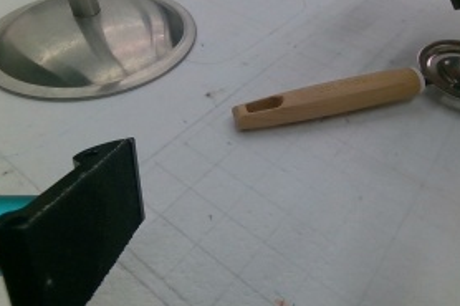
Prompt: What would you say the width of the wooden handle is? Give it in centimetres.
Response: 2.1 centimeters.

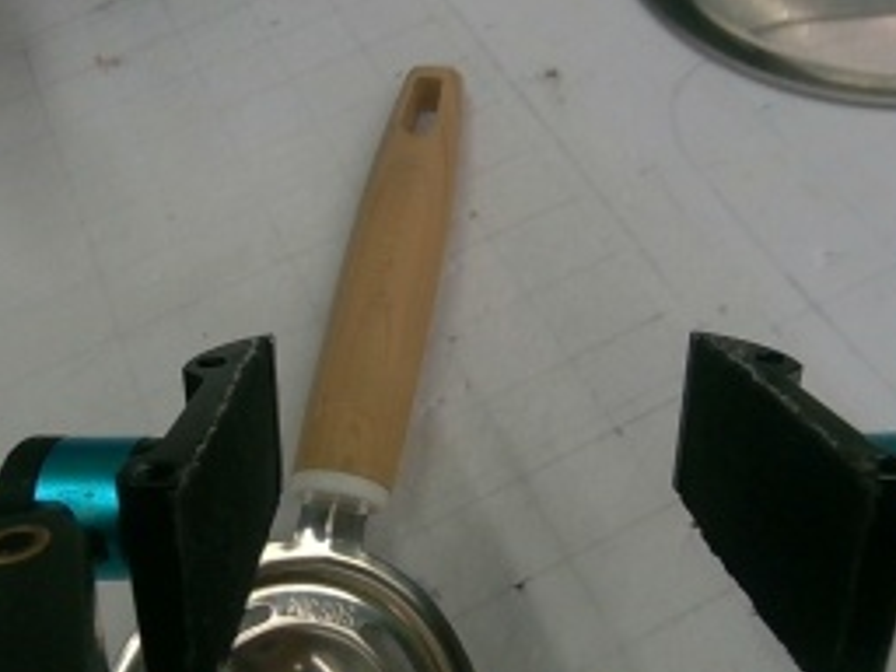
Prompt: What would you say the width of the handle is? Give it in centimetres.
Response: 2.2 centimeters.

